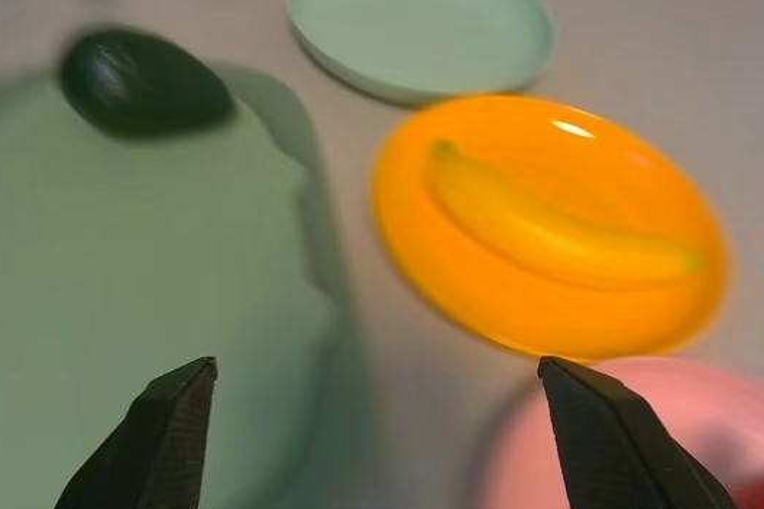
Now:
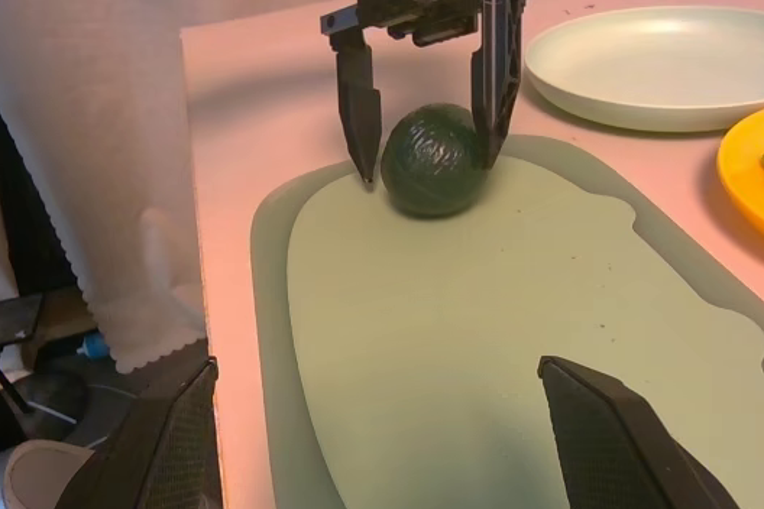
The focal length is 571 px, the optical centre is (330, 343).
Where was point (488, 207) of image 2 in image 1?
[187, 149]
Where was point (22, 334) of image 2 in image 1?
out of view
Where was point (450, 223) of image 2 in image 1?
[145, 159]
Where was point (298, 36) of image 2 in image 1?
out of view
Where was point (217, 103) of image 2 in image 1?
out of view
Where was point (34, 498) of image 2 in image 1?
out of view
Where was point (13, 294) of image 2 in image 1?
out of view
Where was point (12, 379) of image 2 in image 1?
out of view
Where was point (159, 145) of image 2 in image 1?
out of view
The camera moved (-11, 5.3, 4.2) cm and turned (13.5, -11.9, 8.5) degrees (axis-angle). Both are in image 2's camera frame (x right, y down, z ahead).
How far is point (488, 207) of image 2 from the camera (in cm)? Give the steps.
Same point in image 1: (187, 149)
Lens distortion: small
Corrected for the turn = (187, 149) rotated by (-13.5, 11.9, -8.5) degrees = (297, 307)
Disparity in x = 297 − 488 = -191 px
Pixels from centre = 297 − 330 = -33 px
Depth = (focal length × move right − pixels from centre × move ahead) / disparity = (571 × (-11) − (-33) × 4.2) / (-191) = (-6281 − (-138.6)) / (-191) = -6142.4 / (-191) = 32.2 cm
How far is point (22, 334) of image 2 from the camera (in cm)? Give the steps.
Same point in image 1: out of view, so can't triangulate
Depth by eye ≈ 97.2 cm
